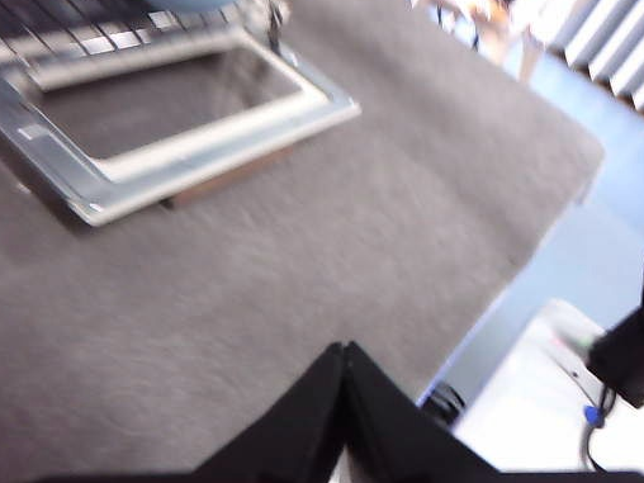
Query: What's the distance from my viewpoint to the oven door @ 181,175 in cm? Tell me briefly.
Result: Maybe 40.5 centimeters.
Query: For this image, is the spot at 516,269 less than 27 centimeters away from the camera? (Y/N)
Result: N
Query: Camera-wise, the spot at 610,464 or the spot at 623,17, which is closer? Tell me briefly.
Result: the spot at 610,464
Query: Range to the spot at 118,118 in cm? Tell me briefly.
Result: The camera is 48.2 centimeters from the spot at 118,118.
